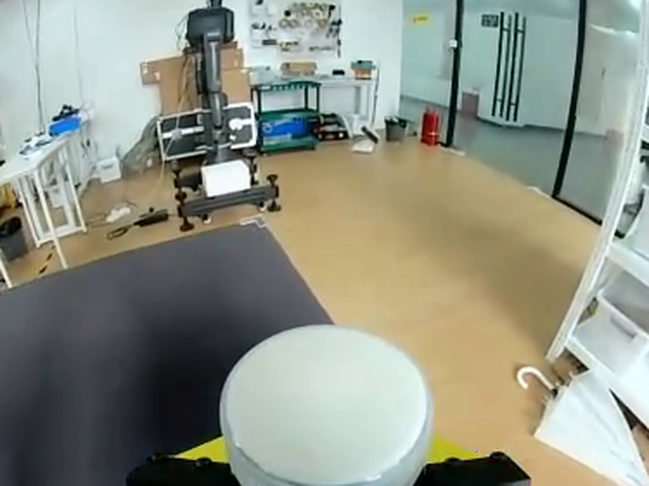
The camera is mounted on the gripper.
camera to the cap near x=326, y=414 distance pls 0.06m
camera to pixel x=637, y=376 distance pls 0.89m
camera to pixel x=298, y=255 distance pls 2.00m
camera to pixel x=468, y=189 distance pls 2.86m
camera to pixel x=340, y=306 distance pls 1.64m
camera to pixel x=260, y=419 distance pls 0.06m
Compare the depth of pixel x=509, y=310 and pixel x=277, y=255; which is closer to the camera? pixel x=277, y=255
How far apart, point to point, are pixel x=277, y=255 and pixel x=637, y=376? 1.33m
